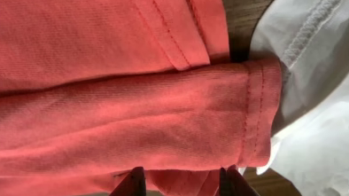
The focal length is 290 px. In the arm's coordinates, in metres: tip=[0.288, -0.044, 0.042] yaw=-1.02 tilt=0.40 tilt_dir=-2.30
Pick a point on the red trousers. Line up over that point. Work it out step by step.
Red trousers: pixel (42, 22)
Spot straight below the gripper: (179, 97)
Offset right in the picture ≈ -0.047 m
Offset up in the picture ≈ 0.032 m
Picture right, in the arm's axes = (cos(yaw), sin(yaw)) = (cos(-1.02), sin(-1.02)) = (0.523, -0.852)
Picture up, in the arm's axes = (-sin(yaw), cos(yaw)) = (0.852, 0.523)
Move = offset right * picture right + offset up * picture up = -0.047 * (0.523, -0.852) + 0.032 * (0.852, 0.523) = (0.003, 0.057) m
Target = tip + move = (0.288, -0.044) + (0.003, 0.057) = (0.291, 0.013) m
Distance to move = sqrt(0.003^2 + 0.057^2) = 0.057 m
Lined up before the move (within 0.02 m)? 0.057 >= 0.02, so no
